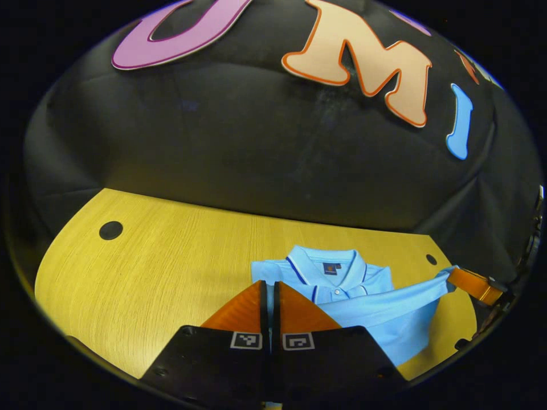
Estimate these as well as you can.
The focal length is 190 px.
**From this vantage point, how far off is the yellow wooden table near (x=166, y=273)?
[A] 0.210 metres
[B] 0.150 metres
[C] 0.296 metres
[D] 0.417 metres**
[A]

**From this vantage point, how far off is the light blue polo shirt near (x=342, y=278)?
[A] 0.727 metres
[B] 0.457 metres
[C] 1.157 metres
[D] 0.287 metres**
[D]

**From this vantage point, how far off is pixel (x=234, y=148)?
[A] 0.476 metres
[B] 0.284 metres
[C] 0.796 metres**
[B]

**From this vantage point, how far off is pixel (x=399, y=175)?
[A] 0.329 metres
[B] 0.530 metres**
[A]

